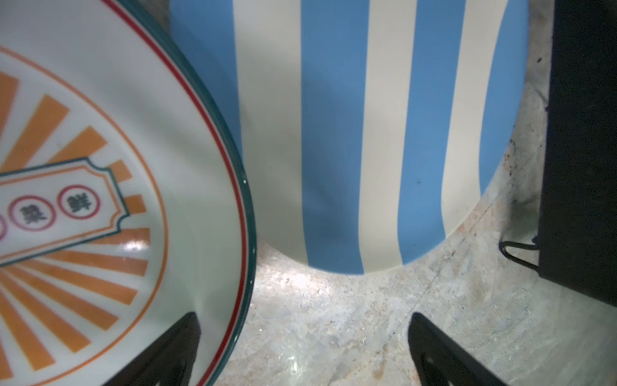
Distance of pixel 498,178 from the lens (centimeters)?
Somewhere near 17 centimeters.

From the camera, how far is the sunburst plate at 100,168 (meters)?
About 0.08 meters.

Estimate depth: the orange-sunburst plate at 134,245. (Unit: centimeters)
It's about 9 centimeters away.

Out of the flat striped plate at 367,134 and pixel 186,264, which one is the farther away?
That would be the flat striped plate at 367,134.

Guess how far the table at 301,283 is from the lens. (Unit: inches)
It's roughly 5 inches from the lens.

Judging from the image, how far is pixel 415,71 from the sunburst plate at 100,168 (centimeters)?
It's about 15 centimeters.

